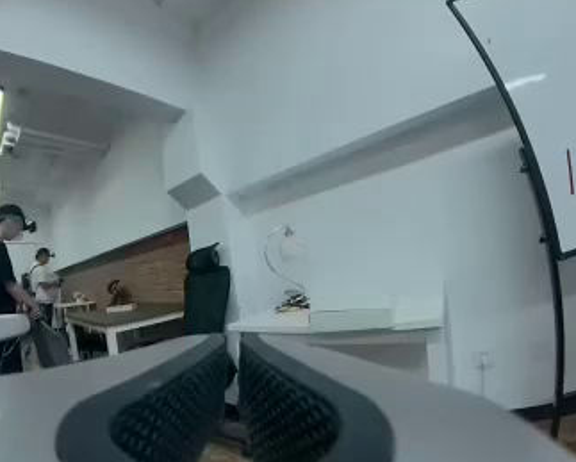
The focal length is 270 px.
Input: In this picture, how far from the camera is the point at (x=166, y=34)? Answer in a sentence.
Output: Relative to the camera, the point at (x=166, y=34) sits at a depth of 169.7 centimetres.
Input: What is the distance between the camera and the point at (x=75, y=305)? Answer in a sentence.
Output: From where the picture was taken, the point at (x=75, y=305) is about 344.0 centimetres away.
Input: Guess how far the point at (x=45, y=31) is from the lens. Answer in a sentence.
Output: In this image, the depth of the point at (x=45, y=31) is roughly 90.2 centimetres.
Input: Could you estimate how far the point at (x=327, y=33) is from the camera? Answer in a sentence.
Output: Seen from the camera, the point at (x=327, y=33) lies at a depth of 134.2 centimetres.
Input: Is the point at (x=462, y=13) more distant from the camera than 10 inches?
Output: Yes.
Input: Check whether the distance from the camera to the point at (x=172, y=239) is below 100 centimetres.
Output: No.
